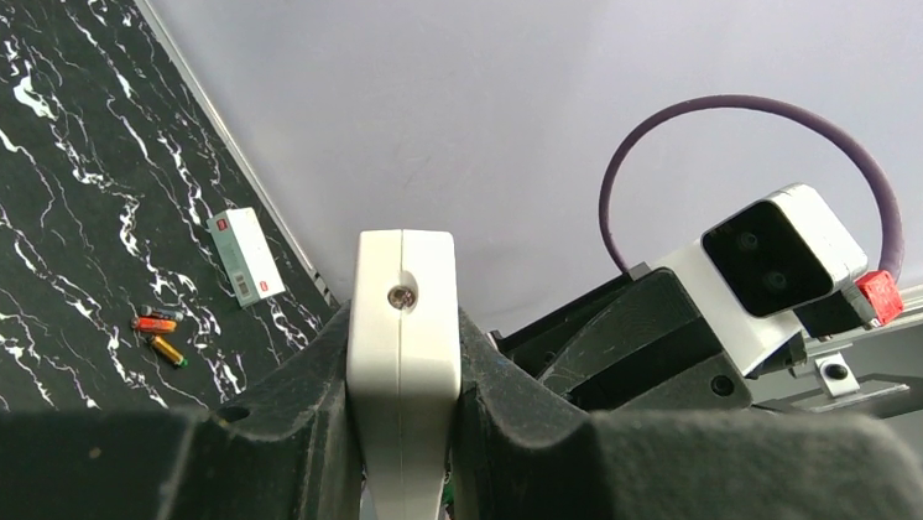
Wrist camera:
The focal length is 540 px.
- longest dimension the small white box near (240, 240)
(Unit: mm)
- Approx. 112 millimeters.
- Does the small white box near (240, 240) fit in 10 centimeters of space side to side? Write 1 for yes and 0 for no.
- 1
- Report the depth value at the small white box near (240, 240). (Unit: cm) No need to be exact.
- Approx. 63 centimeters.
